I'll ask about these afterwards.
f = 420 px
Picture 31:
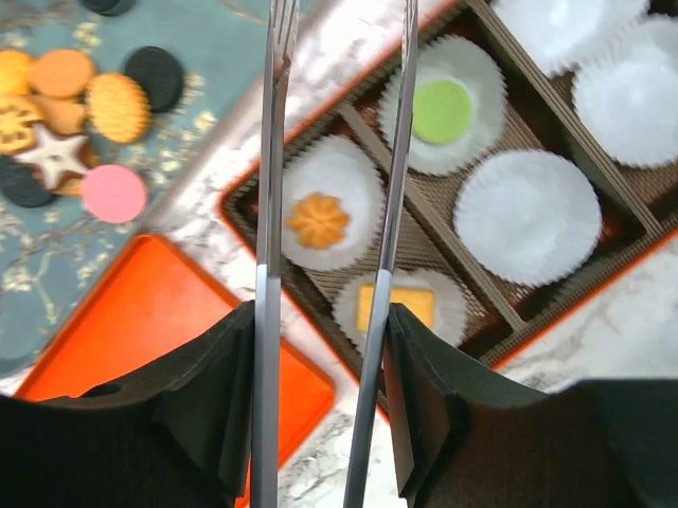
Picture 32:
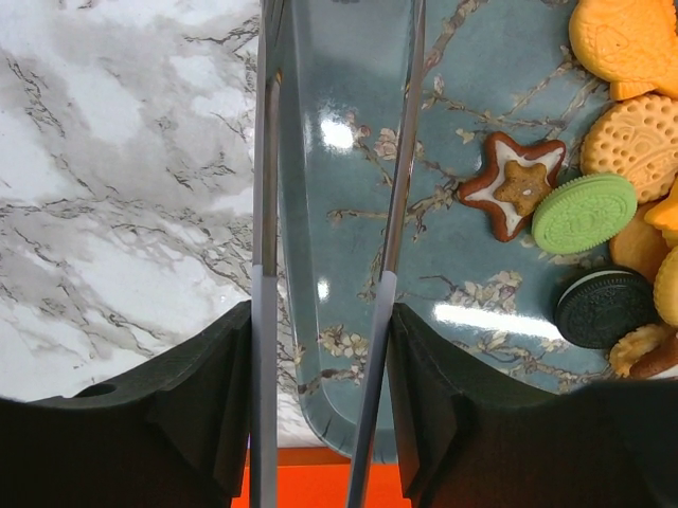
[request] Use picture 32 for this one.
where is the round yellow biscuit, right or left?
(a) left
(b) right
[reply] (b)
